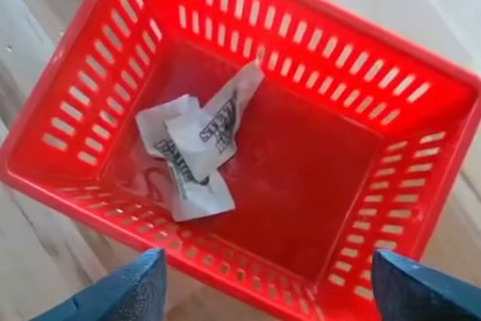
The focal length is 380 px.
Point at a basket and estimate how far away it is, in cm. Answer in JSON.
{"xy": [418, 140], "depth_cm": 16.4}
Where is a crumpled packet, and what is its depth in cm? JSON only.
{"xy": [192, 145], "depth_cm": 17.9}
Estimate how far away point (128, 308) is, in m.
0.08
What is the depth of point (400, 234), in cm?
14.5
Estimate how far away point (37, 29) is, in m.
0.20
